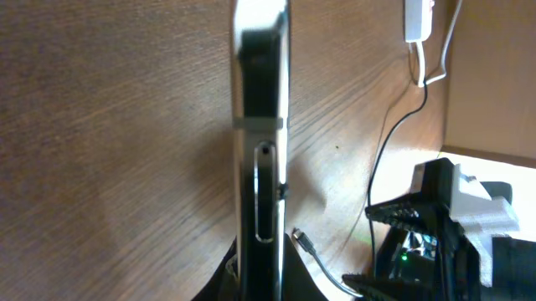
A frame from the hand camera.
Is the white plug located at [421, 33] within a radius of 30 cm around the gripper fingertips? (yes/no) No.
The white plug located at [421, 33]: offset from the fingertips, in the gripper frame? Right: 23.2 cm, up: 5.4 cm and forward: 37.6 cm.
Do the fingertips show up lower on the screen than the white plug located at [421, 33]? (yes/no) Yes.
